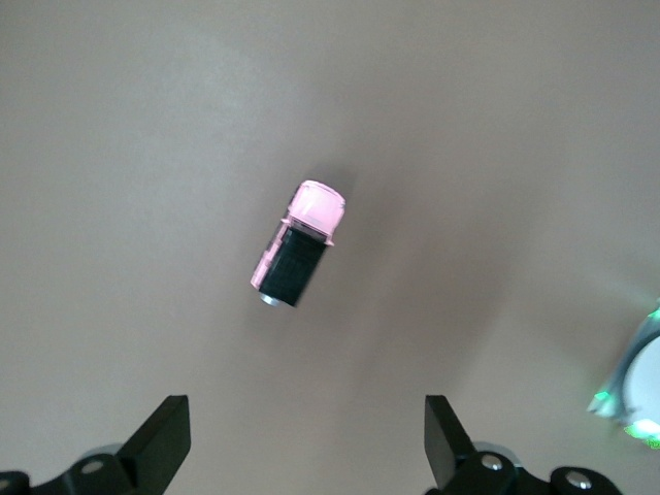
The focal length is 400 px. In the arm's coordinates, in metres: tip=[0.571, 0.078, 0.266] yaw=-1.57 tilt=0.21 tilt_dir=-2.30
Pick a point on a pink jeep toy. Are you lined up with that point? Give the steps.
Pink jeep toy: pixel (290, 260)
Spot straight below the gripper: (284, 263)
Error right in the image ≈ 0.006 m
Error up in the image ≈ 0.003 m
Image right, in the arm's axes = (cos(yaw), sin(yaw)) = (cos(-1.57), sin(-1.57)) = (0.001, -1.000)
Image up, in the arm's axes = (-sin(yaw), cos(yaw)) = (1.000, 0.001)
Move = error right × image right + error up × image up = 0.006 × (0.001, -1.000) + 0.003 × (1.000, 0.001) = (0.003, -0.006) m
Goal = tip + move = (0.571, 0.078) + (0.003, -0.006) = (0.574, 0.072) m
Distance to move = √(0.003² + (-0.006)²) = 0.007 m
Lined up (within 0.02 m)? 0.007 < 0.02, so yes
